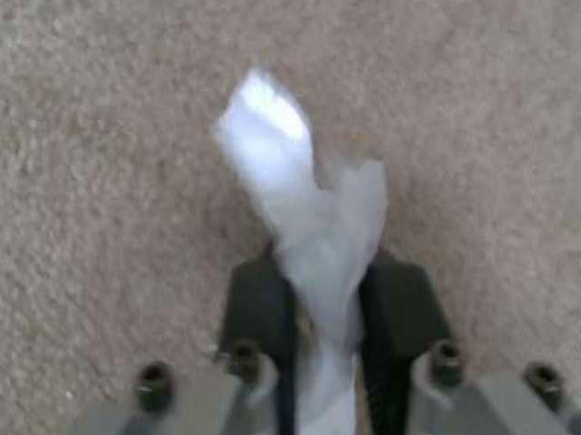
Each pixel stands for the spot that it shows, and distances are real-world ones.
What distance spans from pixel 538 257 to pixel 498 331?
0.088 ft

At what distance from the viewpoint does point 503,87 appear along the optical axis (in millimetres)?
166

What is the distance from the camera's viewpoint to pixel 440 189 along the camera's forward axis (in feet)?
0.520

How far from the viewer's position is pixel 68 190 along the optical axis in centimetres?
13.3

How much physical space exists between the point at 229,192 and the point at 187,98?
0.085ft

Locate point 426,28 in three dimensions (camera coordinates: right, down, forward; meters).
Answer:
(0.048, -0.050, 0.161)

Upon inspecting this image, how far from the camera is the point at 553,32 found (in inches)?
6.78

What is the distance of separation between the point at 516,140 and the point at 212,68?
113 mm

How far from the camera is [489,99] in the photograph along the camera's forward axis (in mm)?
165

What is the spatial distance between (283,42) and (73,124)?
6.9 centimetres

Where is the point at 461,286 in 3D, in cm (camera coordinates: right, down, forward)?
(6.2, 1.9, 15.9)

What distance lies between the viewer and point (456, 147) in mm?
161

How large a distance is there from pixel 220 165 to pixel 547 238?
0.124 metres

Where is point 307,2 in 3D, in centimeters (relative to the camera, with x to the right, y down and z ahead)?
(0.6, -5.4, 15.1)

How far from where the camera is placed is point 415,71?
0.159m

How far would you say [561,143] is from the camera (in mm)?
171

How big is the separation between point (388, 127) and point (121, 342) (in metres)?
0.103

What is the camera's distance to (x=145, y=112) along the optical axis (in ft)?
0.457
